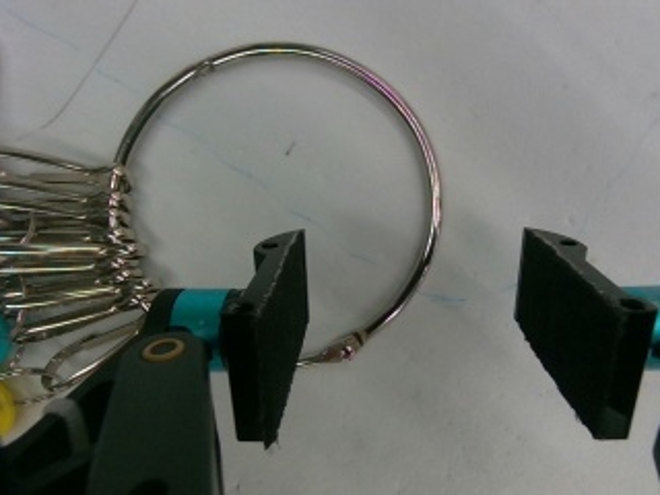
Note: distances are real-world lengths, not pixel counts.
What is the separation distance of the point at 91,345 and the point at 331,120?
91 millimetres

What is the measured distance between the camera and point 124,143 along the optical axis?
0.12 meters

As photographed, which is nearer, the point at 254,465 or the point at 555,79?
the point at 555,79

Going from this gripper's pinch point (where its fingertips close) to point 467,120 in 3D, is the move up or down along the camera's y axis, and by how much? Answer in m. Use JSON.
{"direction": "up", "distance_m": 0.039}

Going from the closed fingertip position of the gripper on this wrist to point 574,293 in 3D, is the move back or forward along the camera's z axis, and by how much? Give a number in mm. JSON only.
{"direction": "back", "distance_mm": 39}

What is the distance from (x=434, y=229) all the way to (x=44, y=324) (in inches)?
4.19

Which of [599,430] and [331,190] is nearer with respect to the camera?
[599,430]

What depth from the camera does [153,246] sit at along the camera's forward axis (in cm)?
12.7

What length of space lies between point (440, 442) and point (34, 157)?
5.35 inches

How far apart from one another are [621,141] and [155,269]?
130 millimetres

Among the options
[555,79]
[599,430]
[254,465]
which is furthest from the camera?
[254,465]

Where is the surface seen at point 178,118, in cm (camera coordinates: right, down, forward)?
(-4.0, -3.4, 12.2)

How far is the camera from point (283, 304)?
0.08 metres

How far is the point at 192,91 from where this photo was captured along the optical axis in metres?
0.12

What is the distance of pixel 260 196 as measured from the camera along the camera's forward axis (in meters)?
0.12

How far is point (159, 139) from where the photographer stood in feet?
0.40

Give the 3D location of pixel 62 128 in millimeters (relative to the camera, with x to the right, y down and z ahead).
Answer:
(-71, -32, 125)

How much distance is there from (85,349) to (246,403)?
0.08 metres

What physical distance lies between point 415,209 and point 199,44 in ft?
0.23

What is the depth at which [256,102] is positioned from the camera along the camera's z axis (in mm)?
119

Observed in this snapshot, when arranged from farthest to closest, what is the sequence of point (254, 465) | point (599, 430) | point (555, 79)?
1. point (254, 465)
2. point (555, 79)
3. point (599, 430)

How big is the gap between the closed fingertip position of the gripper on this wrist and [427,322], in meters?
0.02

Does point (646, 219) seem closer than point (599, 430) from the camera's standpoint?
No

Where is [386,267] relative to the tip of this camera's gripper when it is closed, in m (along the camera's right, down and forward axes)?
(-0.003, -0.001, 0.010)

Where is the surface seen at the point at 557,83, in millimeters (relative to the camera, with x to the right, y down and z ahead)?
(59, -42, 110)

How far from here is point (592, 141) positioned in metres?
0.11

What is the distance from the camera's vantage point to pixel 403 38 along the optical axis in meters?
0.11
